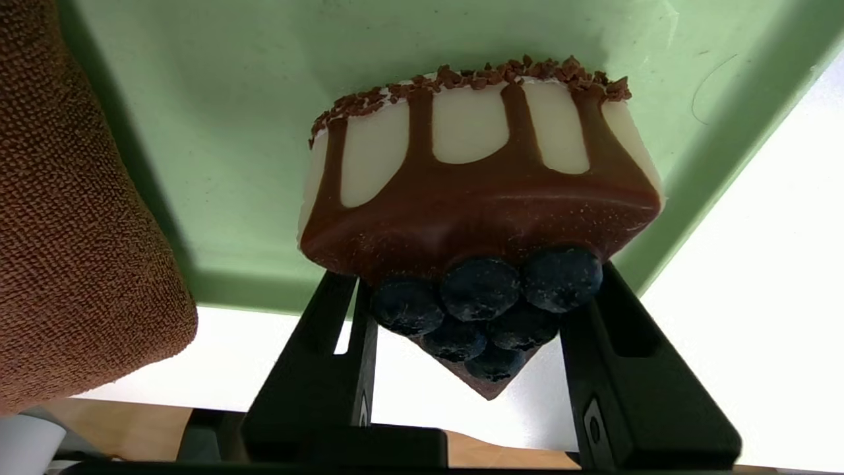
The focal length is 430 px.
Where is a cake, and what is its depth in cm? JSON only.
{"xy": [484, 189], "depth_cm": 8.6}
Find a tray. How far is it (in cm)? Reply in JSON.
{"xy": [218, 74], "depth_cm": 11.1}
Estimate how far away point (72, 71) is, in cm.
9.7
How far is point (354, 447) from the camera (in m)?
0.073
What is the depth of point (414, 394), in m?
0.242
